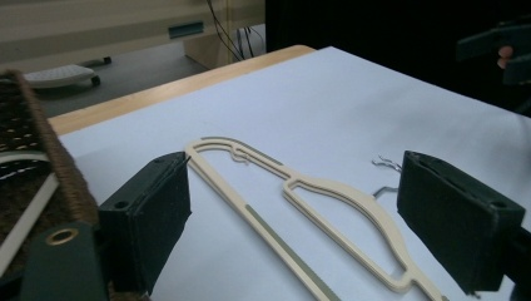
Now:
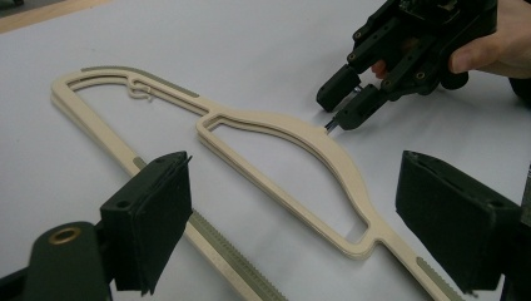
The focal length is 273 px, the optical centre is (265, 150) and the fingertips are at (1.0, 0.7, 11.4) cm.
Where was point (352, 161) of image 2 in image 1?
[394, 222]
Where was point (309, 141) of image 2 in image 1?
[361, 203]
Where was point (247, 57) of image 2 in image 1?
[314, 136]
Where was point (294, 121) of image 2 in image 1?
[350, 188]
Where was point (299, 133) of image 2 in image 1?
[354, 197]
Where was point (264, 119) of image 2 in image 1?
[329, 185]
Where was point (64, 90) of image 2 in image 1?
[192, 152]
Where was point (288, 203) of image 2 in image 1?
[349, 247]
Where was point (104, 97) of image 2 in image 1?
[216, 158]
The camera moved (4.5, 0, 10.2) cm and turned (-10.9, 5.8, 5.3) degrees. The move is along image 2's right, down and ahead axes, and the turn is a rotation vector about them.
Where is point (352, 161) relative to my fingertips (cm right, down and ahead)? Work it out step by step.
Match in image 1: (394, 222)
Lens distortion: small, but the parallax is too slight for a reliable depth
Depth ≈ 20.8 cm
Right of the camera = (x - centre x) · depth / focal length = (352 - 265) · 20.8 / 273 = 6.6 cm
Down from the camera = (y - centre y) · depth / focal length = (161 - 150) · 20.8 / 273 = 0.8 cm
Offset = (right, down, depth) - fingertips = (6.6, 0.8, 20.8) - (1.0, 0.7, 11.4) = (5.6, 0.1, 9.4) cm
Between the fingers? no
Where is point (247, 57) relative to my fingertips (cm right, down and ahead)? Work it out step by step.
Match in image 1: (314, 136)
Lens distortion: small
Corrected for the turn = (314, 136) rotated by (10.9, -5.8, -5.3) degrees = (283, 80)
Parallax in x = 283 - 247 = 36 px
Pixels from centre = 283 - 265 = 18 px
Depth = (focal length · move right - pixels from centre · move ahead) / parallax = (273 · 4.5 - 18 · 10.2) / 36 = (1228.5 - 183.6) / 36 = 1044.9 / 36 = 29.0 cm
Right of the camera ≈ -2.0 cm
Down from the camera ≈ -10.0 cm
Offset = (right, down, depth) - fingertips = (-2.0, -10.0, 29.0) - (1.0, 0.7, 11.4) = (-3.0, -10.7, 17.6) cm
Between the fingers? no
